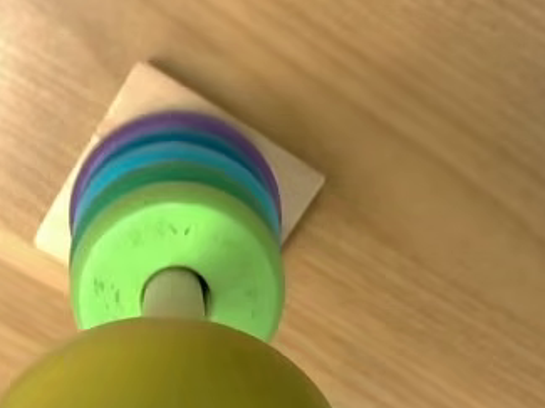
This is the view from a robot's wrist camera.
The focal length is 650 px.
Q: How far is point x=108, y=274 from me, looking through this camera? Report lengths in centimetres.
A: That's 15.9 centimetres.
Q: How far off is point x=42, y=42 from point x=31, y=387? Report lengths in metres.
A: It's about 0.201 metres.
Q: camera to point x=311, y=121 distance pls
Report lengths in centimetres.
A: It's 27.1 centimetres away.
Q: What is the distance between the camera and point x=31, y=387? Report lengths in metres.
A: 0.079 metres or so.
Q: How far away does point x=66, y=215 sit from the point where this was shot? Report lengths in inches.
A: Looks like 9.8 inches.
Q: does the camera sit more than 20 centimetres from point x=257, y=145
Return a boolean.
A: True
